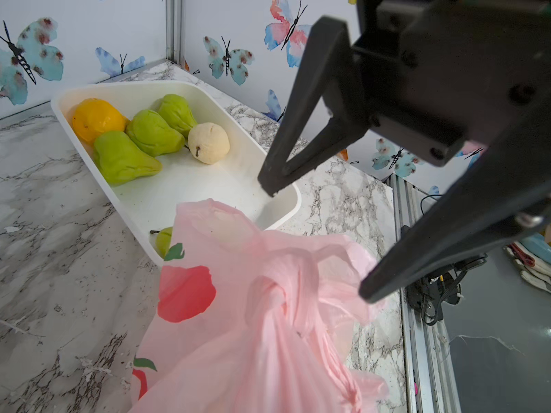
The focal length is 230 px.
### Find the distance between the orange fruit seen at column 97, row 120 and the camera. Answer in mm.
It's roughly 342 mm from the lens.

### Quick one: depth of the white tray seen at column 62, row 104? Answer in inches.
It's roughly 13.1 in from the lens.

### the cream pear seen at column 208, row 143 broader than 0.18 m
No.

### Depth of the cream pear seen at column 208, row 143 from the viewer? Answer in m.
0.404 m or so.

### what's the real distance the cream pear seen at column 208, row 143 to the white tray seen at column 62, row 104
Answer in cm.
Looks like 20.4 cm.

